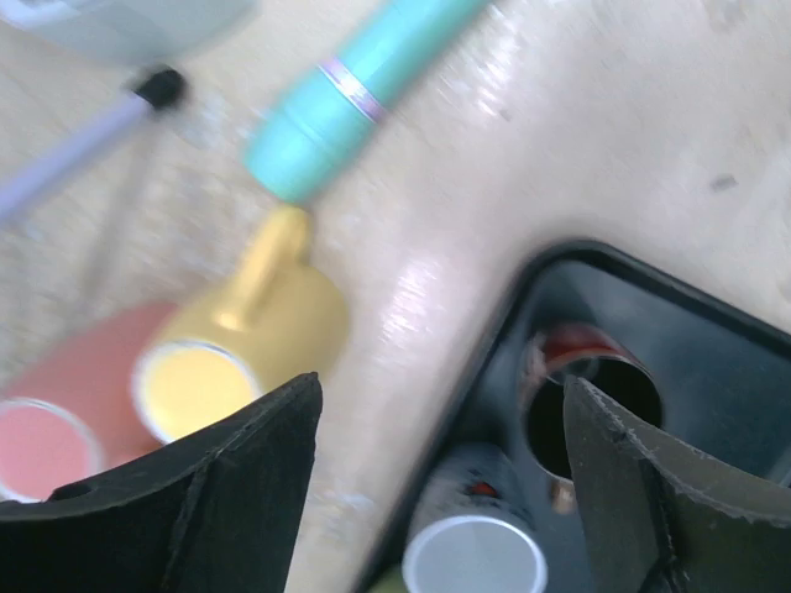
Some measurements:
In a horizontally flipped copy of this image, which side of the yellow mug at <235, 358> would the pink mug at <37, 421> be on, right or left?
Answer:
right
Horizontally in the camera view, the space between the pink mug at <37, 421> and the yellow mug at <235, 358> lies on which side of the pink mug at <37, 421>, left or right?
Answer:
right
